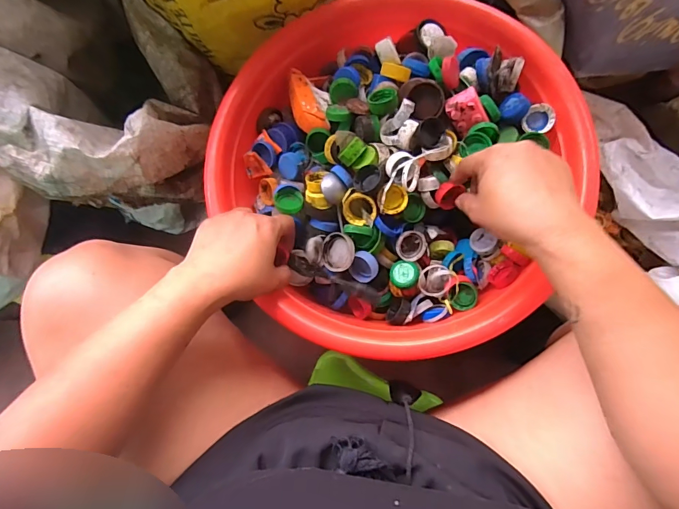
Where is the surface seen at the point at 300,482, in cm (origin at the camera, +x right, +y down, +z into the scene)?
(-2.1, 12.6, 21.9)

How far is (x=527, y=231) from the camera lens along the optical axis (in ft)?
0.98

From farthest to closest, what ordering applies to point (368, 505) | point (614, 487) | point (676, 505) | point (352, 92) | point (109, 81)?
point (109, 81) > point (352, 92) > point (614, 487) > point (676, 505) > point (368, 505)

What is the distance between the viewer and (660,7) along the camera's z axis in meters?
0.46

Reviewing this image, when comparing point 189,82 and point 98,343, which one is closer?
point 98,343

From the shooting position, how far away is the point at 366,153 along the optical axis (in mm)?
411

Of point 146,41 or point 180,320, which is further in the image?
point 146,41

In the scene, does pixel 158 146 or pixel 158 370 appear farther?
pixel 158 146

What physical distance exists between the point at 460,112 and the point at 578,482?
13.42 inches

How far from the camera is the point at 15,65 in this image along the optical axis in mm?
472

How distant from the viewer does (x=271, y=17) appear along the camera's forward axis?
0.48 meters

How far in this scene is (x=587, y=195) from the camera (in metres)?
0.39

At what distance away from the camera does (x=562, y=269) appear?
0.28 m

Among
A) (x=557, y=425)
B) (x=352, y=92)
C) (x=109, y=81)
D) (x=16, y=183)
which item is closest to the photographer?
(x=557, y=425)

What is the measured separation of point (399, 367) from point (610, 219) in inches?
16.95

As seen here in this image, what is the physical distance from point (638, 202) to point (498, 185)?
385 mm

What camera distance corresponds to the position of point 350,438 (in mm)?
305

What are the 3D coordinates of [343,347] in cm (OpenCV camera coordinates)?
(0.3, 8.9, 38.0)

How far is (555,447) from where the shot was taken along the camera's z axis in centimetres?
32.9

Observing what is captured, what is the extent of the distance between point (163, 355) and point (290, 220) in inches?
6.67

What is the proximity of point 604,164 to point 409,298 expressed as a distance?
1.264 ft

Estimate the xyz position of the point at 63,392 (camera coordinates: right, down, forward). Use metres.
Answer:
(-0.189, 0.094, 0.271)

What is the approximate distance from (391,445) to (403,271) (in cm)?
17.1
